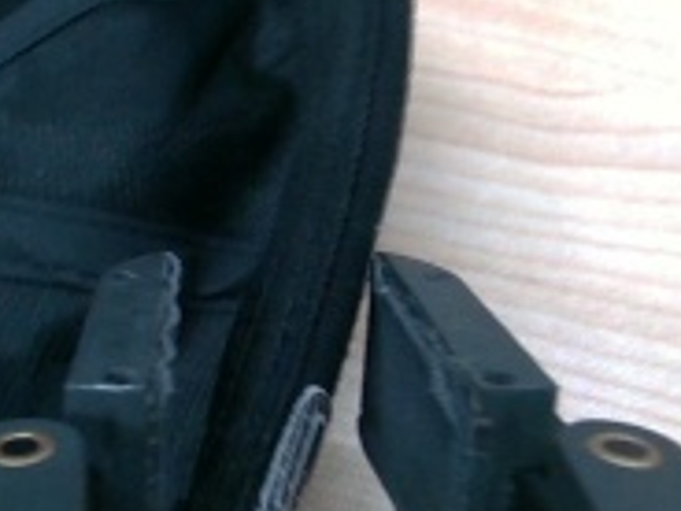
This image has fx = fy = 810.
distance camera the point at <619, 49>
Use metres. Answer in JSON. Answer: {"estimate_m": 0.191}
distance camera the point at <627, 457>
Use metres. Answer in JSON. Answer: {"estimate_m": 0.075}
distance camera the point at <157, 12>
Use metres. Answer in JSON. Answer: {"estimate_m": 0.163}
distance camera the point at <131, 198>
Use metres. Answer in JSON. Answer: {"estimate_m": 0.141}
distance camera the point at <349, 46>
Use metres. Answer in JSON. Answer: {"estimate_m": 0.120}
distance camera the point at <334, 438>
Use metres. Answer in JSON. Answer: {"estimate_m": 0.141}
